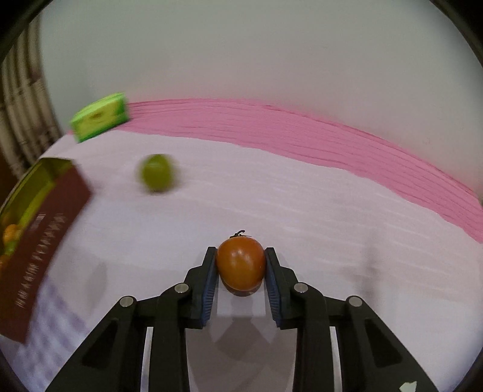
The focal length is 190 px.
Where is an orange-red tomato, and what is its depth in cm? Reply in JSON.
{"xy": [241, 261], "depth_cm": 9.8}
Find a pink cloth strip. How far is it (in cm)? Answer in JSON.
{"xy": [302, 136], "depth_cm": 24.2}
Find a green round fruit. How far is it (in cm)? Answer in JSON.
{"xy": [157, 176], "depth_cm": 15.4}
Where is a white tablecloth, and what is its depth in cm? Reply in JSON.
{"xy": [332, 226], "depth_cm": 14.4}
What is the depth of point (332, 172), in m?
0.190
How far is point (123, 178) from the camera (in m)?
0.184
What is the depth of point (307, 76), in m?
0.244
